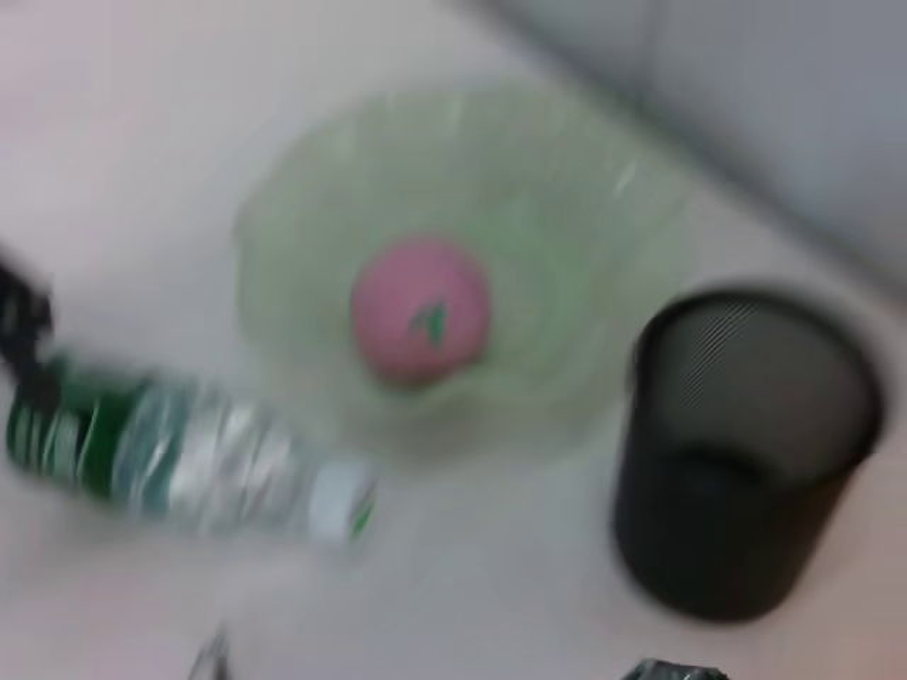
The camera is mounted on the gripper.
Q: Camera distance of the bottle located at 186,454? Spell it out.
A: thirty-five centimetres
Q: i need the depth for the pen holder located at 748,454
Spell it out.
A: thirty-four centimetres
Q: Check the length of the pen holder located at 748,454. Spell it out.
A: thirteen centimetres
